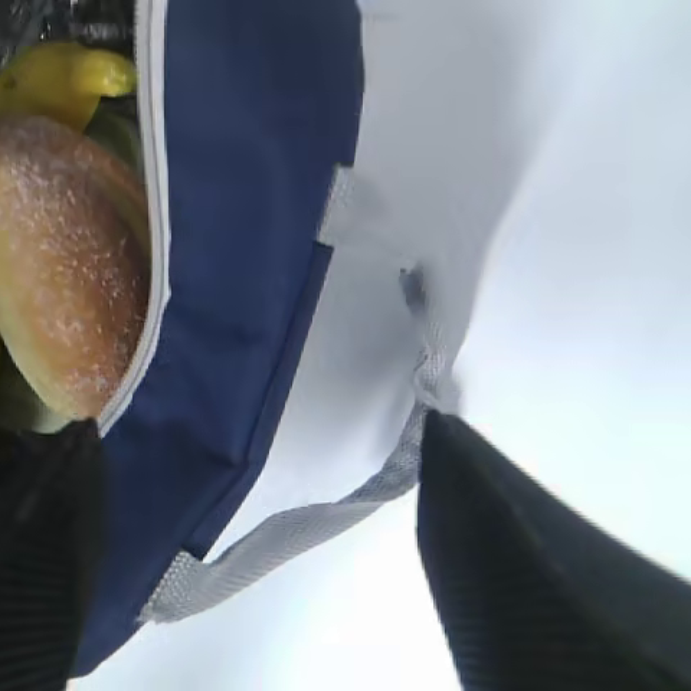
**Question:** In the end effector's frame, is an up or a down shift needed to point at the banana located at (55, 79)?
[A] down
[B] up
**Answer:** [B] up

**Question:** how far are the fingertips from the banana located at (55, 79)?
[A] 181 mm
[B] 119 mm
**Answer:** [A] 181 mm

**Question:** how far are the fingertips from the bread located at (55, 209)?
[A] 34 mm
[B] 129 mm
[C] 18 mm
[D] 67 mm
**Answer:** [B] 129 mm

